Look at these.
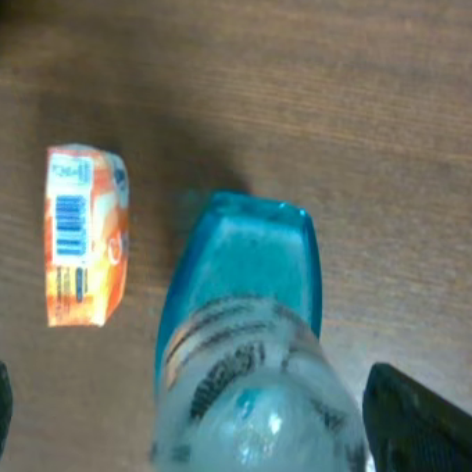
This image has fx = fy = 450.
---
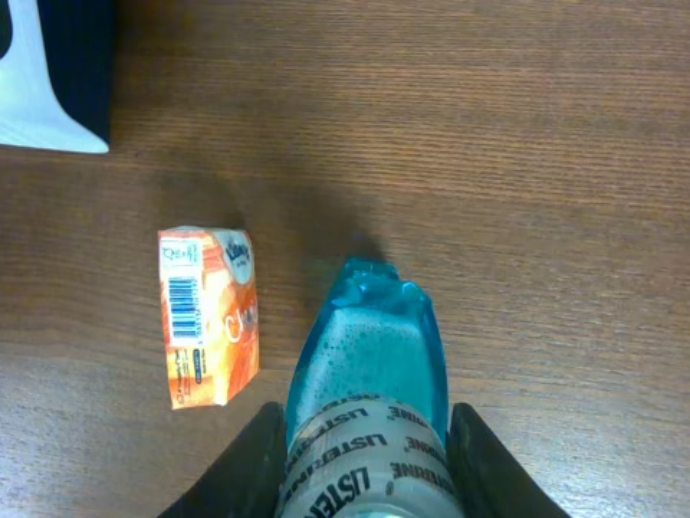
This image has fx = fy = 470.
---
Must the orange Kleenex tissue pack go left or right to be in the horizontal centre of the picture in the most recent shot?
Right
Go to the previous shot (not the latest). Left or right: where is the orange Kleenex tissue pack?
Left
